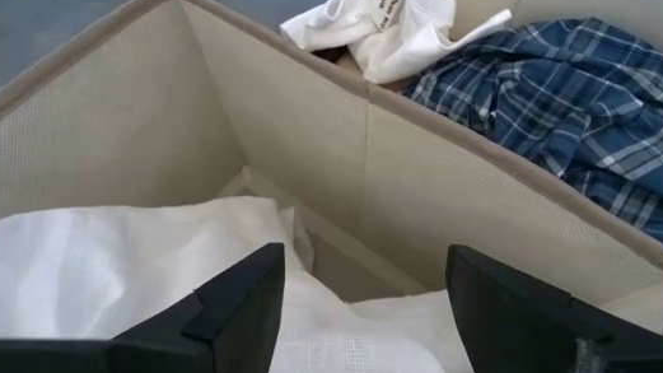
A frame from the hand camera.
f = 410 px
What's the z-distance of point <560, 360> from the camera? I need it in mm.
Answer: 63mm
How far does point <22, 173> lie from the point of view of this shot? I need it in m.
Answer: 0.227m
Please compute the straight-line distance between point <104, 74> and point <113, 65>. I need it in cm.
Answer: 0.8cm
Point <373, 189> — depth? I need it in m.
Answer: 0.271m
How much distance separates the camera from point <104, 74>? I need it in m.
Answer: 0.240m
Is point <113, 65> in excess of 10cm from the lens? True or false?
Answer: true
